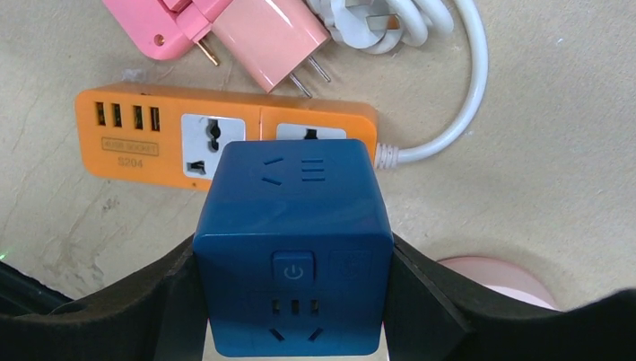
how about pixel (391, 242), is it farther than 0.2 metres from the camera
No.

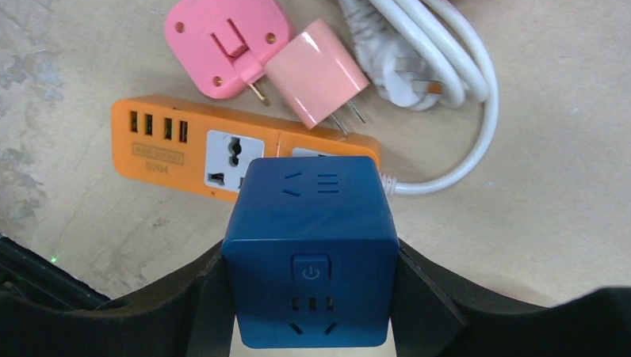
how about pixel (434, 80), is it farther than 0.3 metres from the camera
No.

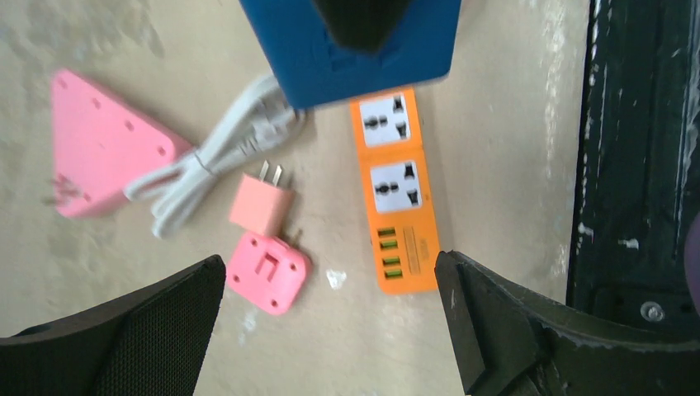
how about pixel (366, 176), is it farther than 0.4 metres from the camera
No.

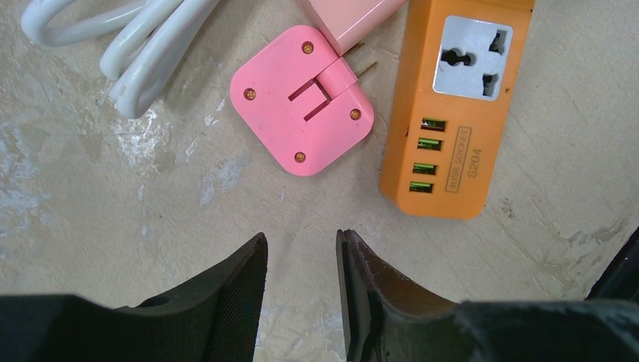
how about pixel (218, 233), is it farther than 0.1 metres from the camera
Yes.

